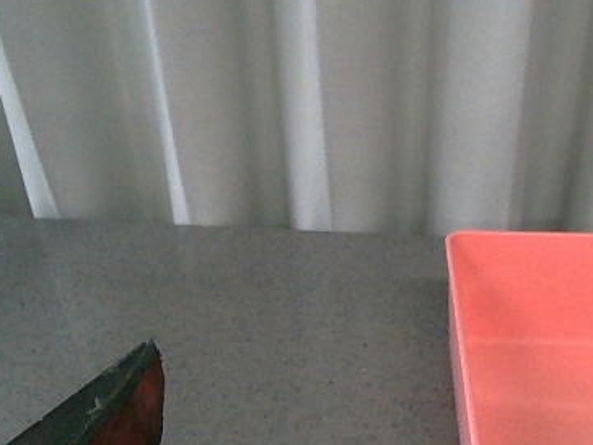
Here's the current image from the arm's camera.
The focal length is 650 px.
From the camera's viewpoint, the closer of the spot at pixel x=502, y=33 and the spot at pixel x=241, y=140 is the spot at pixel x=502, y=33.
Seen from the camera, the spot at pixel x=295, y=406 lies at a depth of 19.5 inches.
Between the spot at pixel x=132, y=175 and the spot at pixel x=331, y=129, the greater distance from the camera belongs to the spot at pixel x=132, y=175.
The z-distance from the camera to the spot at pixel x=7, y=258 is 28.0 inches.
